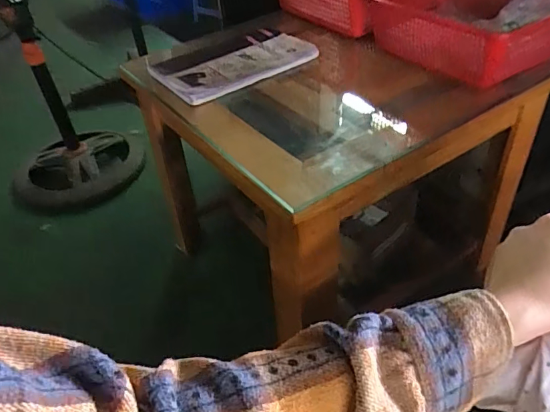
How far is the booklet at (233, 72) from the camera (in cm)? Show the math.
Edge pixels: (167, 88), (310, 42)
Actual span ~ 26.2 cm
Span in pixels = sqrt((310 - 167)**2 + (88 - 42)**2) = 150 px
Focal length ~ 460 px
Distance from the camera = focal length * actual span / span in pixels = 460 * 26.2 / 150 = 80.3 cm
